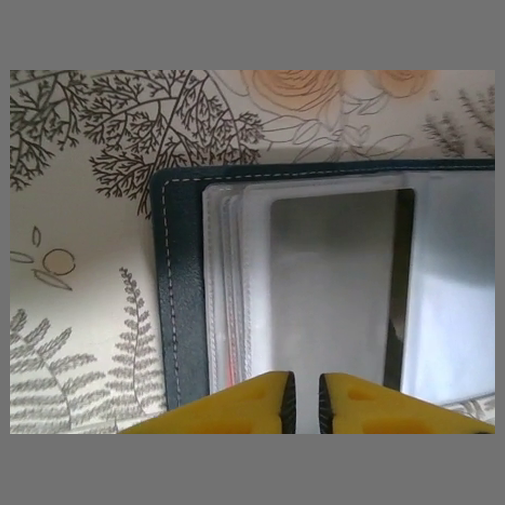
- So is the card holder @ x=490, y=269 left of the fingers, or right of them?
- right
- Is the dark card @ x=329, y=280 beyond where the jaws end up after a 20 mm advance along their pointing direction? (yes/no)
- yes
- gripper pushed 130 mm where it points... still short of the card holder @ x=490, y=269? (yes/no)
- no
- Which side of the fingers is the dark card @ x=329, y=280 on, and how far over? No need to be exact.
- right by 8 mm
